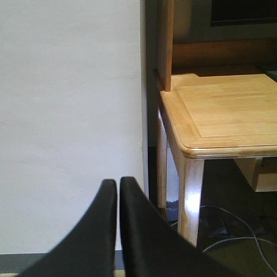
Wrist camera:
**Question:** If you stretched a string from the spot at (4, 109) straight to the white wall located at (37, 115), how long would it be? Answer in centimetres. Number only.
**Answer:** 9.2

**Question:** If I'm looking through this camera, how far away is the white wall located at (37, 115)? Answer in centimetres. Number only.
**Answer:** 79.5

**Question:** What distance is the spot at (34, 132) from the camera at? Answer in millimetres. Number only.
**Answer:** 821

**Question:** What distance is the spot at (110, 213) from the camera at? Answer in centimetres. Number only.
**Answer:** 9.0

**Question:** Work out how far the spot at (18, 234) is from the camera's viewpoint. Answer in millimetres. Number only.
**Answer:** 1017

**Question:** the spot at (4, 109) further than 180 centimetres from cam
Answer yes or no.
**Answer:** No

